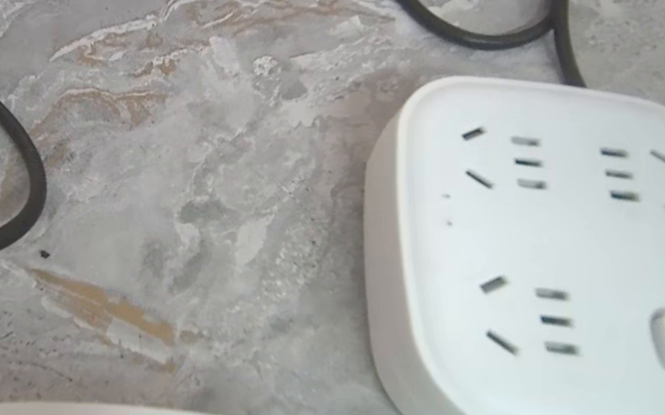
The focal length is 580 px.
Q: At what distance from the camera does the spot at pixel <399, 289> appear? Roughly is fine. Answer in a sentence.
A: The distance between the lens and the spot at pixel <399, 289> is 16 centimetres.
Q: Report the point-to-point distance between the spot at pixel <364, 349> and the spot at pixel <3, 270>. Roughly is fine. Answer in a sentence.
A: The distance of the spot at pixel <364, 349> from the spot at pixel <3, 270> is about 11 centimetres.
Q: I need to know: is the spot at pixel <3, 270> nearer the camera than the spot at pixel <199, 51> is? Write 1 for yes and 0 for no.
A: 1
